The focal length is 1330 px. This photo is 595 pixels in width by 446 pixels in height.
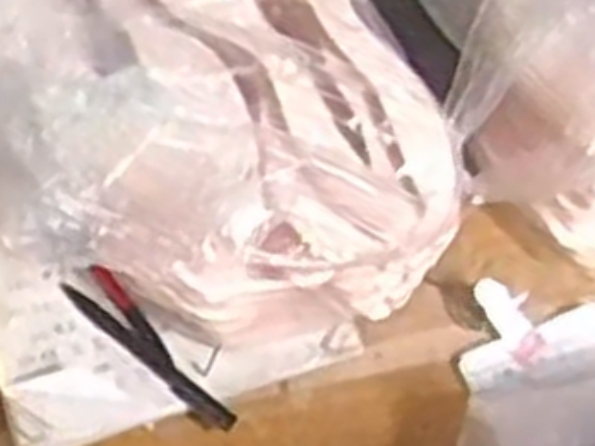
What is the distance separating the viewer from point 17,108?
708mm

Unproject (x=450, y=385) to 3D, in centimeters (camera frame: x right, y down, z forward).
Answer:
(8.7, 9.2, 77.2)

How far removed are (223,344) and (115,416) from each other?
7.4cm

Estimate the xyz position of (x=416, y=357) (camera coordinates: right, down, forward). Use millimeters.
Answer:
(69, 78, 786)

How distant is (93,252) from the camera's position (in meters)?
0.684

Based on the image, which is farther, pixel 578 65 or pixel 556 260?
pixel 556 260

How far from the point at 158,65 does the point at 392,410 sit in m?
0.235

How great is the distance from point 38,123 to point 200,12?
0.114m

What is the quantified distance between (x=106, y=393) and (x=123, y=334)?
0.042m

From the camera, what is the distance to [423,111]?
0.724m

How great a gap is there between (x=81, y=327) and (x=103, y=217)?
0.398 feet

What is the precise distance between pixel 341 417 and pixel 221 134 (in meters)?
0.184

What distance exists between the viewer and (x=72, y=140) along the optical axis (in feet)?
2.292

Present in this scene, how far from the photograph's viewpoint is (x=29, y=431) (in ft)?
2.406

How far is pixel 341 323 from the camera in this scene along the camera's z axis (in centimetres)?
78.3

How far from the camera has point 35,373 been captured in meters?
0.755

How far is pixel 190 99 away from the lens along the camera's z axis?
72.3 centimetres

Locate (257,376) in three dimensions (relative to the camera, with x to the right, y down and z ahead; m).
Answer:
(-0.023, 0.088, 0.772)

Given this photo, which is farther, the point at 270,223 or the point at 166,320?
the point at 166,320

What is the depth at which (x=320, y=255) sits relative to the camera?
70.9cm
